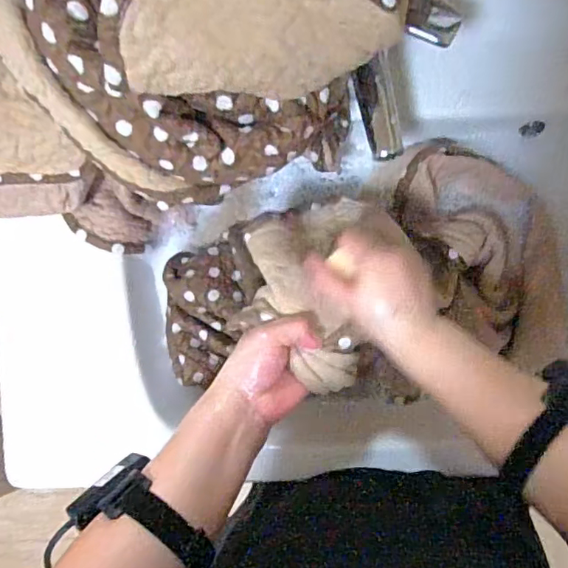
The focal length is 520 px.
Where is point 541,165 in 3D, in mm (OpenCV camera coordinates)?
(297, -134, 573)

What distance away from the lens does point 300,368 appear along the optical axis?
447 mm

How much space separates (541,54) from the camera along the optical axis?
54.2 cm

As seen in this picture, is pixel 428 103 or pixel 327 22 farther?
pixel 428 103

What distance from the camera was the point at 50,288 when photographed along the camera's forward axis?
0.66m

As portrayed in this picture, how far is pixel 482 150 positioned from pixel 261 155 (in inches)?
11.62

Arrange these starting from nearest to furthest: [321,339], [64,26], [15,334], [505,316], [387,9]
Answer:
[387,9] < [64,26] < [321,339] < [505,316] < [15,334]

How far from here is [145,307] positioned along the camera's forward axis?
2.032 feet

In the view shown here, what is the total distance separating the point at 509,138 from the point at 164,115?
0.38 m

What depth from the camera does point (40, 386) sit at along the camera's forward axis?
642 millimetres

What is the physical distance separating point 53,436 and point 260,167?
0.42m

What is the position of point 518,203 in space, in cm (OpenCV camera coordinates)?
(27.6, -9.3, 58.4)

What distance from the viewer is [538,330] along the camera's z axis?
0.55m

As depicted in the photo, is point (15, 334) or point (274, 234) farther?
point (15, 334)

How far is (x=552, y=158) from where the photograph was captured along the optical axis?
22.31 inches

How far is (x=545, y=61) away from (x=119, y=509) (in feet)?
1.91

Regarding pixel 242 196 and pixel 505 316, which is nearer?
pixel 505 316

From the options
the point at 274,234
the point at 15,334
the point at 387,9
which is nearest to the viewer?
the point at 387,9

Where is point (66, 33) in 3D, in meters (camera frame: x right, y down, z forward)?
(-0.132, -0.155, 0.390)

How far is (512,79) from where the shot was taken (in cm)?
55.7

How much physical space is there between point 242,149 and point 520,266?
35.1 centimetres

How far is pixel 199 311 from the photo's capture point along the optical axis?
594 mm

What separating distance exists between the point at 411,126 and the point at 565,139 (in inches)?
6.77
